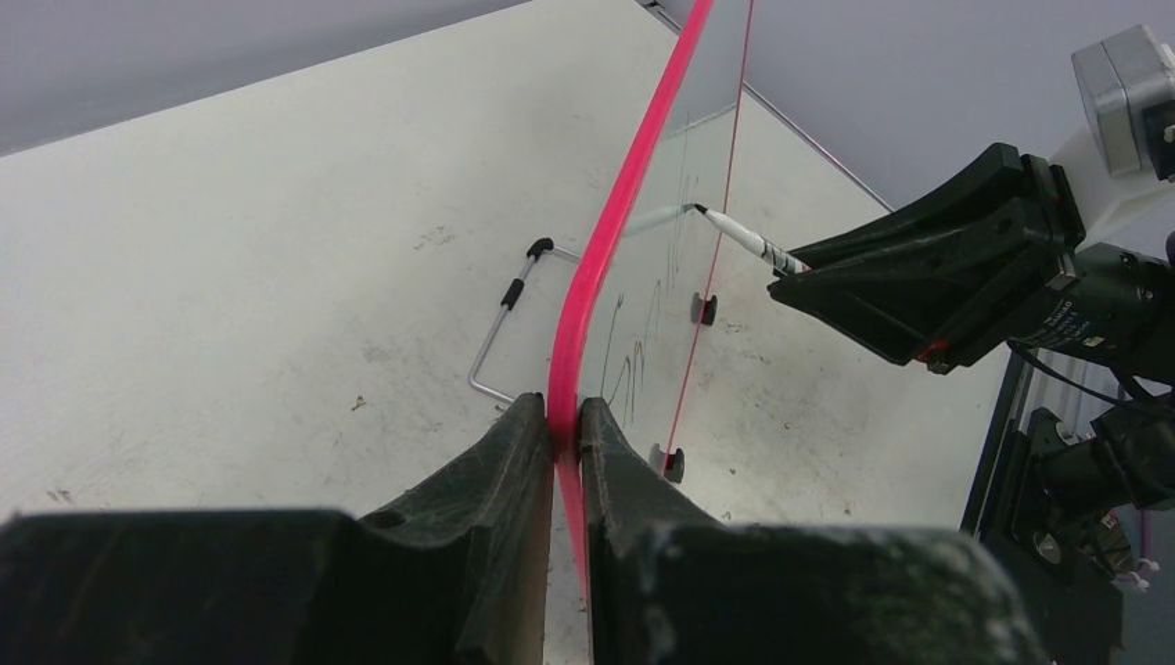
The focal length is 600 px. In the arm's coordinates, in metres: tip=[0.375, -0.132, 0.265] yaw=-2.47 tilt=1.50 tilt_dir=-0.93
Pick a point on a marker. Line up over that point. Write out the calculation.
Marker: at (744, 236)
Where the gripper would land: (420, 601)
Error right in the picture ~ 0.118 m
Error up in the picture ~ 0.157 m
Picture right, in the arm's axes = (cos(yaw), sin(yaw)) = (cos(-2.47), sin(-2.47)) = (-0.783, -0.622)
Picture up, in the arm's axes = (-sin(yaw), cos(yaw)) = (0.622, -0.783)
Move = error right * picture right + error up * picture up = 0.118 * (-0.783, -0.622) + 0.157 * (0.622, -0.783) = (0.005, -0.196) m
Goal = tip + move = (0.375, -0.132) + (0.005, -0.196) = (0.380, -0.328) m
Distance to move = sqrt(0.005**2 + (-0.196)**2) = 0.196 m
Lined up before the move (within 0.02 m)? 0.196 >= 0.02, so no
